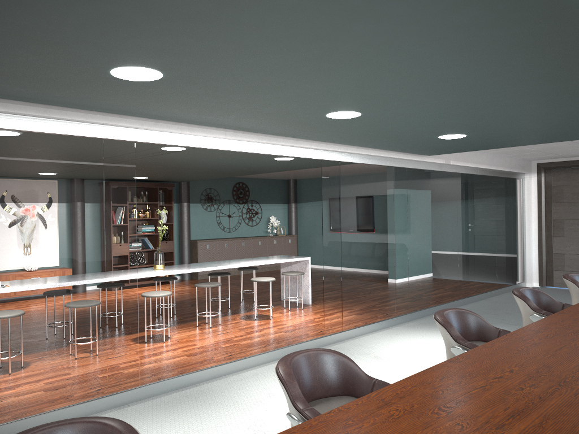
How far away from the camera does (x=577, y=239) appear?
8.29m

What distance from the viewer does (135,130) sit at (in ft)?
11.9

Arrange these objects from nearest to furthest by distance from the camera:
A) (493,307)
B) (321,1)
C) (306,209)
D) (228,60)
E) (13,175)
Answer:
1. (321,1)
2. (228,60)
3. (13,175)
4. (493,307)
5. (306,209)

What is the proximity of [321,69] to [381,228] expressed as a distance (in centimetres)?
353

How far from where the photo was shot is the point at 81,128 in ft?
11.0

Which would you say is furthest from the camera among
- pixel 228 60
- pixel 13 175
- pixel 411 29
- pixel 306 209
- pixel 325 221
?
pixel 306 209

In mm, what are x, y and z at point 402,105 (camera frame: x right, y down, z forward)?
(747, -732, 3305)

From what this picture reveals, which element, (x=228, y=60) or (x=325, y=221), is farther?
(x=325, y=221)

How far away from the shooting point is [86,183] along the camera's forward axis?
339 cm

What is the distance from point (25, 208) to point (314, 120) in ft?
6.72

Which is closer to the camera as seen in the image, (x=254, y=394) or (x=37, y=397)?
(x=37, y=397)

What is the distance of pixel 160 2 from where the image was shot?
1.65 meters

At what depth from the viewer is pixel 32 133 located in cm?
315

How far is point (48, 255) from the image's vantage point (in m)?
3.21

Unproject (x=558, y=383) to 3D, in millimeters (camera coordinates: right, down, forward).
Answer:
(962, 597, 1791)

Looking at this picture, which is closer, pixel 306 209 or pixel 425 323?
pixel 425 323

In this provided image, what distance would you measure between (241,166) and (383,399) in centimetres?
577

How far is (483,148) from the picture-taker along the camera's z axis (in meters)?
5.60

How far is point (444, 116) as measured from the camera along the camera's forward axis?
3.70 meters

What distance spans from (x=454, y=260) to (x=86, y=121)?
5.30m

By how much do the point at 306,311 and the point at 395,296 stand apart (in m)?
1.44

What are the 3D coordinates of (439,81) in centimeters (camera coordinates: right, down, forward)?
(80, -73, 269)

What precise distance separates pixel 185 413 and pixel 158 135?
199 centimetres
